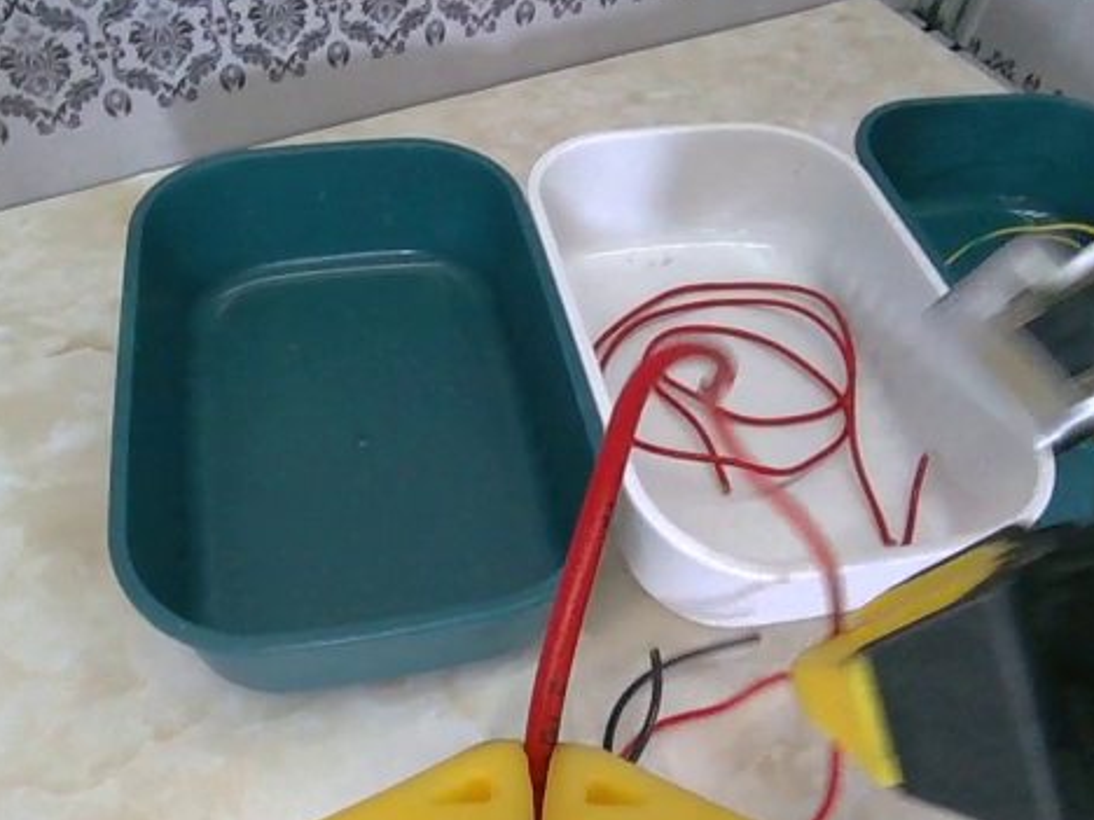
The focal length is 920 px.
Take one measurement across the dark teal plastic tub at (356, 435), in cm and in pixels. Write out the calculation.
Physical size ~ 16.5 cm
Opposite edges: (115, 415), (594, 415)
Apparent size = 594 - 115 = 479 px
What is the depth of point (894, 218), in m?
0.41
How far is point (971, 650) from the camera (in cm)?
19.1
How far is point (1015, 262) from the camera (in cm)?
17.7
